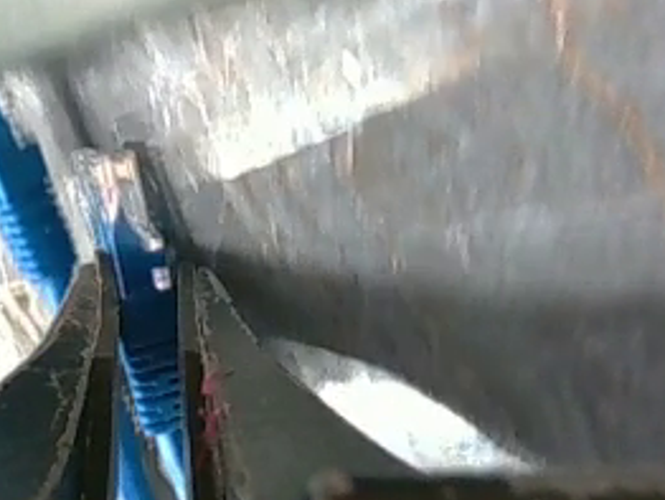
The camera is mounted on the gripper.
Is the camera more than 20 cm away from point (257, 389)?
no
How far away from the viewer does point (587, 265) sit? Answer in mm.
102 mm
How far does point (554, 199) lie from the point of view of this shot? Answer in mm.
101 mm
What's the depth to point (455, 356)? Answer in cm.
12.2 cm
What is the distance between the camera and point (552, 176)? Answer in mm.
100 mm
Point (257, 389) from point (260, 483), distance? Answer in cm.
2.4 cm
